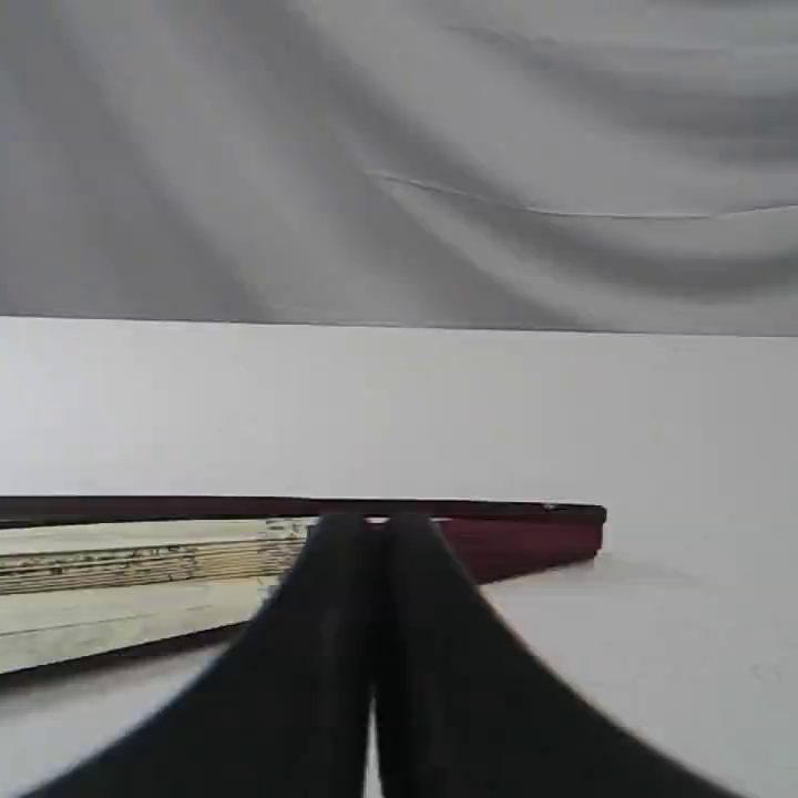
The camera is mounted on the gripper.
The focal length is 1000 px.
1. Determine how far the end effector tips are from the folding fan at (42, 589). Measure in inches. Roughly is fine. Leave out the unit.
14
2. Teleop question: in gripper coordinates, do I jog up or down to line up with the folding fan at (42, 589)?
down
